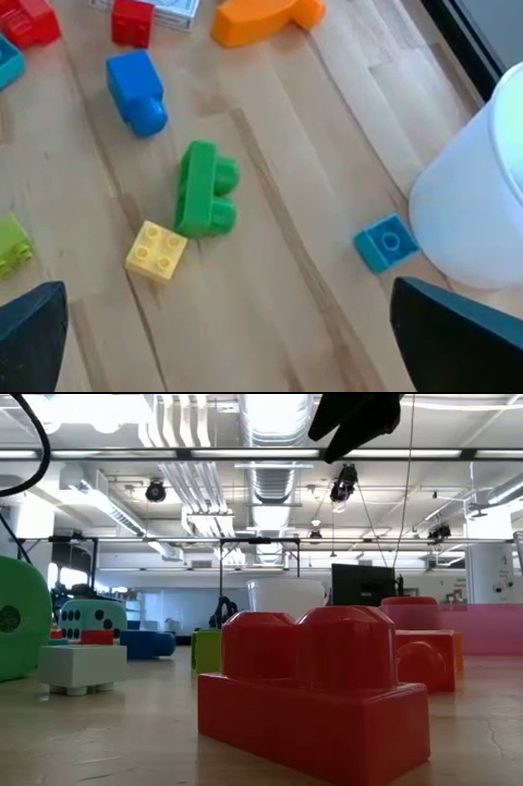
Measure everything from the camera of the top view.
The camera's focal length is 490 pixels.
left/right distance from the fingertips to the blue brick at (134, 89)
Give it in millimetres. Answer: left: 57
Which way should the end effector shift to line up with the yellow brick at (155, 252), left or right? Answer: left
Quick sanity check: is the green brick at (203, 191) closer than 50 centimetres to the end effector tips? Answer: Yes.
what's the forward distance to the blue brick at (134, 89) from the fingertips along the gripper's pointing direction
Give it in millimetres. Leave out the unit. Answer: 269
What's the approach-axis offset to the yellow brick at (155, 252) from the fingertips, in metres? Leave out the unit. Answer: 0.200
